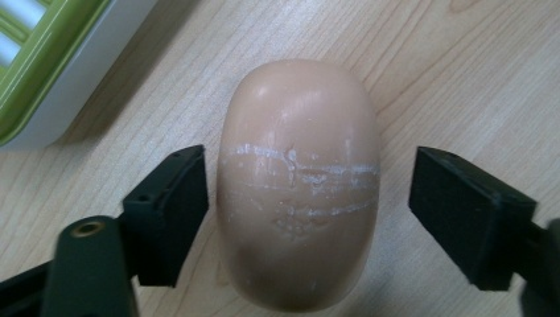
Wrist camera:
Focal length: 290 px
Camera-wise, the surface at 85,184 or the surface at 64,267, which is closer? Answer in JSON.

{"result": "surface at 64,267"}

Am I right that the surface at 155,291 is closer to the camera than the surface at 486,250, or not? Answer in JSON.

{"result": false}

Depth of the surface at 375,46 from the viewer (centimetres)? Answer in JSON.

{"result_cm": 11.7}

Find the depth of the surface at 275,118. I need it in centimetres. Answer in JSON.

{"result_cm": 7.9}

How far back from the lens is the surface at 82,202 (centimetres)? Answer in JSON.

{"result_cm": 12.0}

Distance between the surface at 82,202 and the surface at 64,267 please
I need it in centimetres. Answer in JSON.

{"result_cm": 8.0}

Give an estimate of the distance between the surface at 155,291 and the surface at 375,46. I need it in centimetres. Answer in JSON.

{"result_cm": 13.9}

